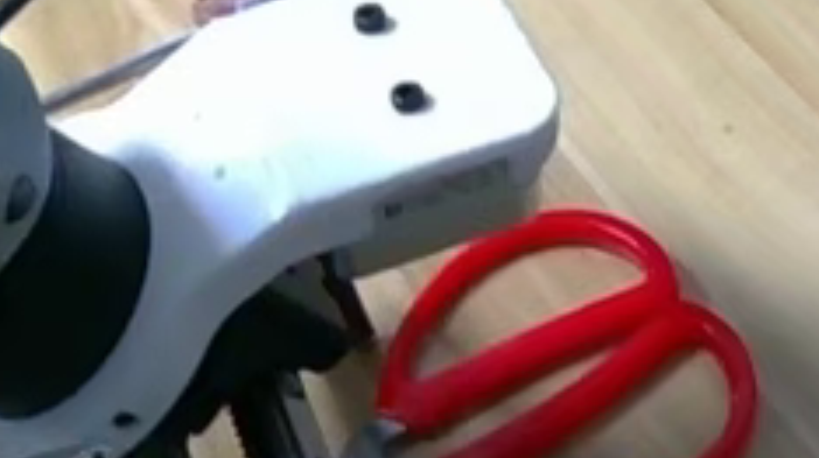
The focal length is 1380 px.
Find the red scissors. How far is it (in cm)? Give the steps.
Pixel: (649, 323)
Edge pixels: (393, 339), (756, 412)
Size in pixels = √((756 - 393)² + (412 - 339)²) = 370 px
Actual size ≈ 9.1 cm
Depth = focal length × actual size / size in pixels = 1380 × 9.1 / 370 = 33.9 cm
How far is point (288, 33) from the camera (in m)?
0.232
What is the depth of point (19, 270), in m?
0.214
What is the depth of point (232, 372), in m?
0.261
